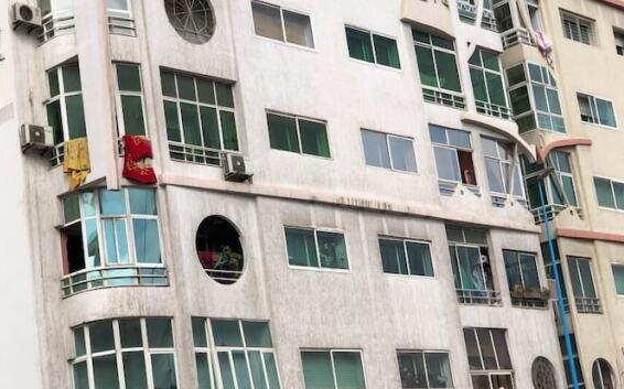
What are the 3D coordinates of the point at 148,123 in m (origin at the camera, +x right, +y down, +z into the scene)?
(-3.41, -1.47, 28.14)

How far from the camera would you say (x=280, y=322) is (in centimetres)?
2887

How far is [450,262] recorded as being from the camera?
3346 centimetres

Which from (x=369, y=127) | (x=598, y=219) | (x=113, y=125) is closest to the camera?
(x=113, y=125)

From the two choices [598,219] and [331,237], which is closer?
[331,237]

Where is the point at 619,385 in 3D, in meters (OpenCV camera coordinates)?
(8.33, 5.17, 36.81)

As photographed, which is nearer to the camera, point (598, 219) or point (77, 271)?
point (77, 271)

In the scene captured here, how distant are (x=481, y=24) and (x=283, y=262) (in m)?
11.6

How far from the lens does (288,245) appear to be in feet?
98.0

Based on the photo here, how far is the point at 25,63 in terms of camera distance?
1132 inches

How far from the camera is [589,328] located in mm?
36796

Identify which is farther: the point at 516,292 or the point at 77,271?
the point at 516,292

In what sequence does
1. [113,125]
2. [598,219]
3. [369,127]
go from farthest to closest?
[598,219] > [369,127] > [113,125]

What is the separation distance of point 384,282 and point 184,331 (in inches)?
245

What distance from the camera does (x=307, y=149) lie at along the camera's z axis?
31.2m

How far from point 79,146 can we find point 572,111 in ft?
56.0

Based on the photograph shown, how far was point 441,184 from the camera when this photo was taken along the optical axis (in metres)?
34.2

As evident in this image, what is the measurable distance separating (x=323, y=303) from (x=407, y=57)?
778 cm

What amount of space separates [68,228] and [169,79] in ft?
12.6

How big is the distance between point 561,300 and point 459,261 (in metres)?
3.67

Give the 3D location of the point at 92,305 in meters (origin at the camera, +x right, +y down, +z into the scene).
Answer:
(-4.37, 2.21, 26.86)

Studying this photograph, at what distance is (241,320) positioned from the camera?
2833 cm

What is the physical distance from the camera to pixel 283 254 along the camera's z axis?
29583 mm
